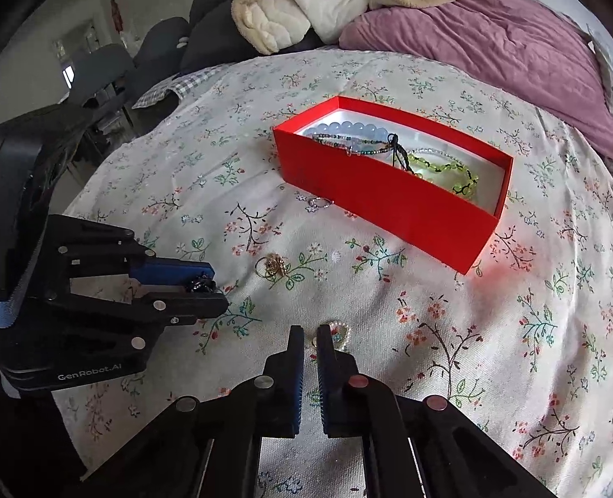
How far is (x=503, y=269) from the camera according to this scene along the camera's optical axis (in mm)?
147

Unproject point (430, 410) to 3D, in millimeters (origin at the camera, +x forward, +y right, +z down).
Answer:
(58, 38, 48)

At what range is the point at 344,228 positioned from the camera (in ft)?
0.610

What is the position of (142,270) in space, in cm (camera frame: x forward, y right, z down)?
(13.5, -10.4, 1.2)

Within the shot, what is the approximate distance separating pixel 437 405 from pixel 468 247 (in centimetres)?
10.9

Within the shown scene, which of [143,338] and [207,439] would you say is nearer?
[207,439]

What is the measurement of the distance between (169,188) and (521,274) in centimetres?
34.5

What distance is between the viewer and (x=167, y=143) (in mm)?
360

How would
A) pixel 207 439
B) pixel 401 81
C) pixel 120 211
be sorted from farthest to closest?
pixel 401 81 → pixel 120 211 → pixel 207 439

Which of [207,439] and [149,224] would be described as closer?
[207,439]

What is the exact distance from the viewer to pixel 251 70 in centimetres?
49.5

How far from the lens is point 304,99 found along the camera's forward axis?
336 millimetres

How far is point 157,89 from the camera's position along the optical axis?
0.785 metres

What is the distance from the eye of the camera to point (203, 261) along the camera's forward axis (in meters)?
0.187

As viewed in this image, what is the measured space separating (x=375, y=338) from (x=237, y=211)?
15.0 centimetres

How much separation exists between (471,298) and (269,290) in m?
0.134

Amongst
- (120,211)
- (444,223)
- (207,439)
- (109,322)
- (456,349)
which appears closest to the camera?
(207,439)

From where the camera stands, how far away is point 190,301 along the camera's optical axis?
13.1cm

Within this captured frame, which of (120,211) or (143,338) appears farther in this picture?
(120,211)

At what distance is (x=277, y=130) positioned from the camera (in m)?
0.191

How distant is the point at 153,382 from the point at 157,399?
0.011 m

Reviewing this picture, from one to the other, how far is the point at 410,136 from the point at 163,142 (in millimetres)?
399

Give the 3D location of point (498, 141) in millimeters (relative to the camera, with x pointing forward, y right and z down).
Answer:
(237, 246, -147)
